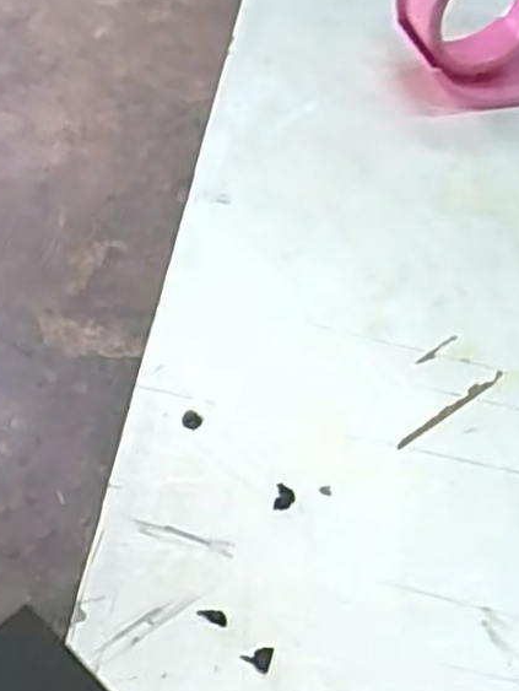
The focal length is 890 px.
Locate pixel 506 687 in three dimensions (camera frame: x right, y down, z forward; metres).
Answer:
(0.081, 0.113, 0.294)

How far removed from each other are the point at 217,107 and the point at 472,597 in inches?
12.17

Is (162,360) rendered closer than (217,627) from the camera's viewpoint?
No

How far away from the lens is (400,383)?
38.2 cm

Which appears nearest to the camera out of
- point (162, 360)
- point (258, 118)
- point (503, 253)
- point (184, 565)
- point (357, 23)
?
point (184, 565)

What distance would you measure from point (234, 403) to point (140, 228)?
3.569 feet

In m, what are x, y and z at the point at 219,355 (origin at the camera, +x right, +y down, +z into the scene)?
(-0.018, 0.005, 0.386)

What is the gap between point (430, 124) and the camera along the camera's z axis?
0.500 m

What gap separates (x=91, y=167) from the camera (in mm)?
1506

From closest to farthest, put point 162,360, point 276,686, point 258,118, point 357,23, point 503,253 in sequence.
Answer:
point 276,686 → point 162,360 → point 503,253 → point 258,118 → point 357,23

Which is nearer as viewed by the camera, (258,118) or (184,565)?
(184,565)

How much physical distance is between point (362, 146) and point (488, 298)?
0.115 meters

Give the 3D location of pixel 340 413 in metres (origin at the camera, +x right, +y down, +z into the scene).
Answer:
(0.032, 0.028, 0.367)

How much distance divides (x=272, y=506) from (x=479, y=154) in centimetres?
24.8

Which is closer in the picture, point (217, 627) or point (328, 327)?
point (217, 627)

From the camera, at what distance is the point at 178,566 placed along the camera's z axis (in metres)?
0.316

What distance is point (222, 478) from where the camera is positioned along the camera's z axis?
34.0 centimetres

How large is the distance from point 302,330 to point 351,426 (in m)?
0.056

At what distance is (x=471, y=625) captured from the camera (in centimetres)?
30.8

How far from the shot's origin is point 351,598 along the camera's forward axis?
0.311 meters

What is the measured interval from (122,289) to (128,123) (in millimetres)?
367

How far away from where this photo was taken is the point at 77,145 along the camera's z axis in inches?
61.51

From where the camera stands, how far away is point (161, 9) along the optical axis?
6.086 feet
